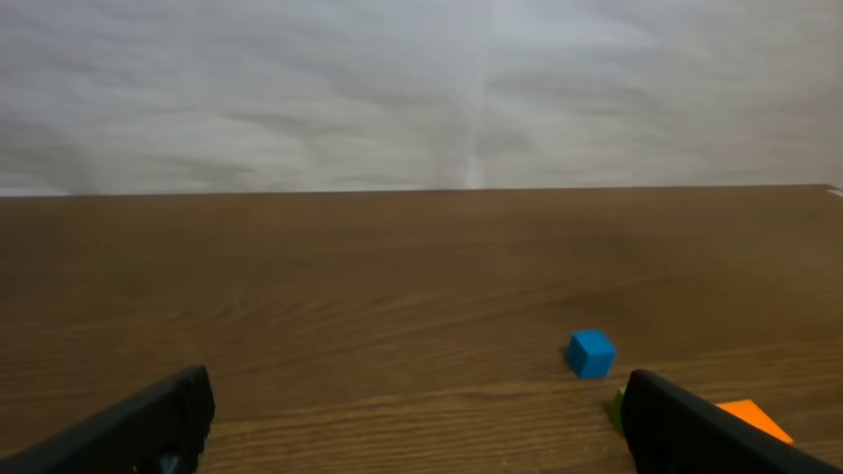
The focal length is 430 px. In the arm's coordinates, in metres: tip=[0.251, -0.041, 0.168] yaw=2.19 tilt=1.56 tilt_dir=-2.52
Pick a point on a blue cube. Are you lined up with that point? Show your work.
Blue cube: at (592, 354)
Where the gripper would land if lowered straight down: below the image
Offset right in the image ≈ 0.143 m
Offset up in the image ≈ 0.196 m
Image right, in the arm's axes = (cos(yaw), sin(yaw)) = (cos(2.19), sin(2.19)) = (-0.580, 0.814)
Image up, in the arm's axes = (-sin(yaw), cos(yaw)) = (-0.814, -0.580)
Move = offset right × image right + offset up × image up = 0.143 × (-0.580, 0.814) + 0.196 × (-0.814, -0.580) = (-0.242, 0.003) m
Goal = tip + move = (0.251, -0.041) + (-0.242, 0.003) = (0.009, -0.038) m
Distance to move = √((-0.242)² + 0.003²) = 0.242 m
Lined up (within 0.02 m)? 0.242 ≥ 0.02, so no
